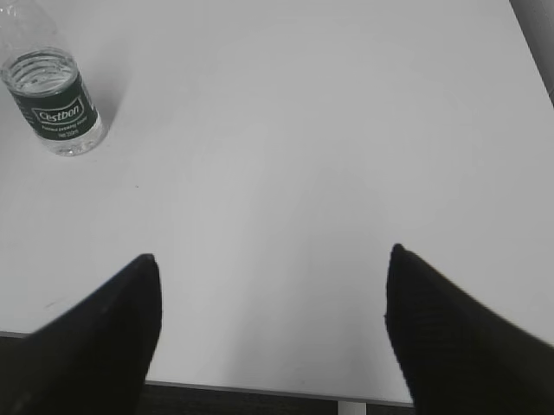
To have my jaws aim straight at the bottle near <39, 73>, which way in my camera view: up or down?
Up.
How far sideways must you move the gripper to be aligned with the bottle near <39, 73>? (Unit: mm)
Left: 185 millimetres.
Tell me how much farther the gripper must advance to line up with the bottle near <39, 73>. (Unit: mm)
Approx. 259 millimetres.
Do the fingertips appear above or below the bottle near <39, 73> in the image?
Below.
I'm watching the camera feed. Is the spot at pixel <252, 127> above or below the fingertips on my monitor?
Above.
